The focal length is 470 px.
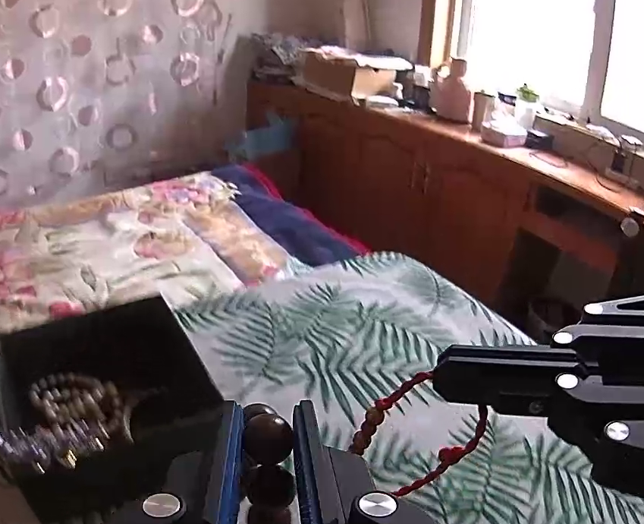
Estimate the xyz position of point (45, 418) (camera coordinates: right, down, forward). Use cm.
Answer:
(-18.8, 10.6, 26.7)

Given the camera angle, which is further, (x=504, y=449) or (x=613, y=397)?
(x=504, y=449)

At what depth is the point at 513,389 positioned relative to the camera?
5.68 inches

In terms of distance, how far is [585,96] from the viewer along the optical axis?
4.807 ft

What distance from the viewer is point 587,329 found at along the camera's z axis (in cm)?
15.9

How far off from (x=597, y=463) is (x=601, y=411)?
0.017 meters

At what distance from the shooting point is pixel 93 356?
30.8 cm

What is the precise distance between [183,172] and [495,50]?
1545 millimetres

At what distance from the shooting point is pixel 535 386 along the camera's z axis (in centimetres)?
14.2

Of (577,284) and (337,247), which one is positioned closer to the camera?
(337,247)

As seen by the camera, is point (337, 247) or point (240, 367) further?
point (337, 247)

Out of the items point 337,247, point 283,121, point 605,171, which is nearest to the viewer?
point 337,247

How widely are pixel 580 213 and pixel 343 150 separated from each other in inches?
37.78

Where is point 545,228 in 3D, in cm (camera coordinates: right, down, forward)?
(64.8, -10.4, 123.8)

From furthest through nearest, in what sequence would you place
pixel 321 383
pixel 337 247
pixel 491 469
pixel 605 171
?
pixel 605 171, pixel 337 247, pixel 321 383, pixel 491 469

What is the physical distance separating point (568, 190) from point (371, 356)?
104.1cm

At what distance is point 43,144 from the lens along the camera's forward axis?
5.589 feet

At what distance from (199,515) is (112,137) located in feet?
6.974

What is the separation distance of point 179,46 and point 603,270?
1879 mm

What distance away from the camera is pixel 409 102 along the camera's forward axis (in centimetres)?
181.5

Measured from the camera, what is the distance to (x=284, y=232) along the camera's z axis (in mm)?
1225

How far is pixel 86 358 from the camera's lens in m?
0.305

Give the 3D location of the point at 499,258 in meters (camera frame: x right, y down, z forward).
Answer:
(0.558, -0.018, 1.392)
